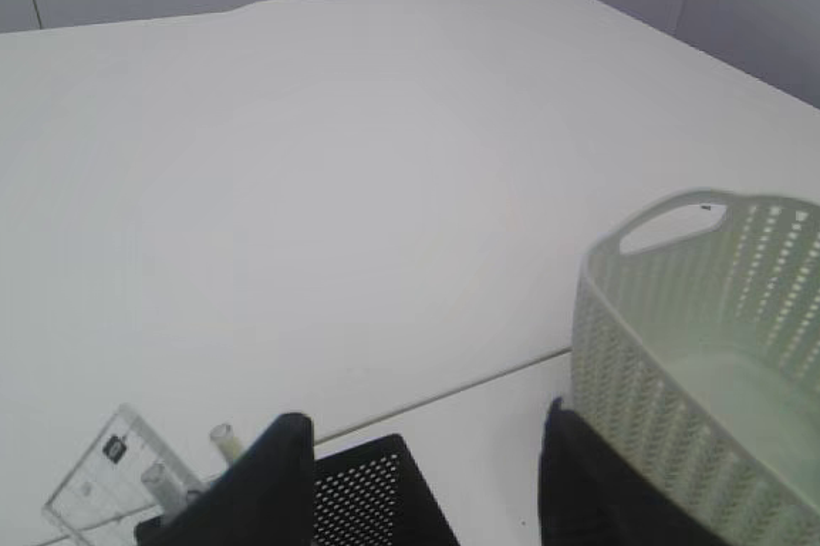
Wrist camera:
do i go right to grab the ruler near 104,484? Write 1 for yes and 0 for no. 0
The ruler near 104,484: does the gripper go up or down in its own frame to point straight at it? down
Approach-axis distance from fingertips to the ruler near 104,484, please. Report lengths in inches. 1.0
